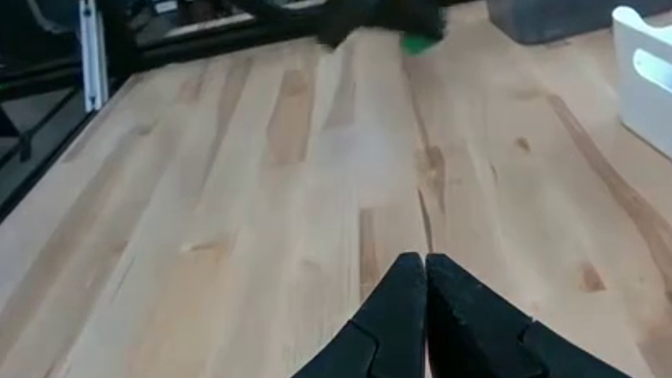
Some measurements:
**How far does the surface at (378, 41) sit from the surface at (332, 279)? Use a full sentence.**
Going straight from the surface at (332, 279) to the surface at (378, 41) covers 40.2 cm.

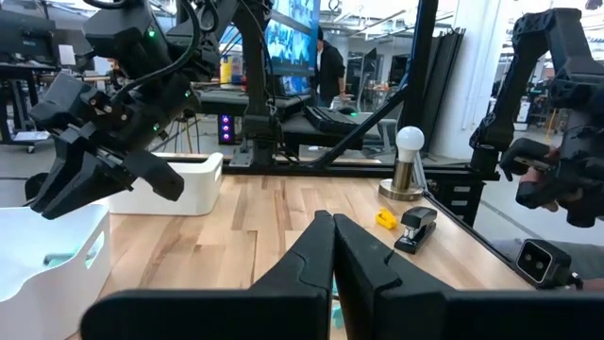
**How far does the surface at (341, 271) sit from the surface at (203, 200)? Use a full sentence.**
Going straight from the surface at (203, 200) to the surface at (341, 271) covers 41.4 cm.

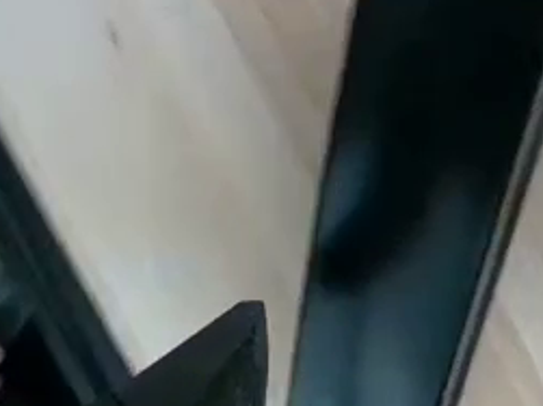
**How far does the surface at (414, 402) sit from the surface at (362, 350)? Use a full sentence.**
Going straight from the surface at (362, 350) to the surface at (414, 402) covers 1.2 cm.

